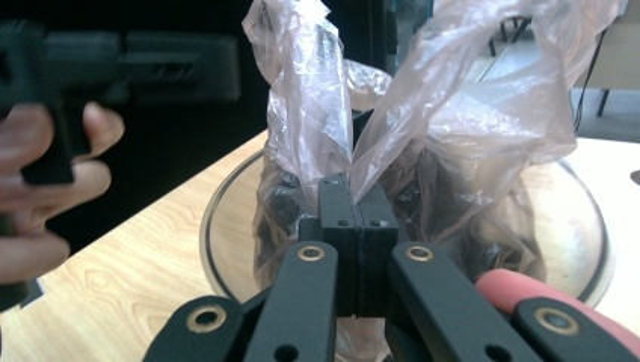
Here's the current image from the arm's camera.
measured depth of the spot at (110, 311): 12.4 inches
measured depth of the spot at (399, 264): 2.7 inches
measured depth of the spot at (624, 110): 69.8 inches
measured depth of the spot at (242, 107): 56.8 inches
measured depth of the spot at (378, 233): 3.2 inches
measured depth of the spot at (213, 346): 2.0 inches
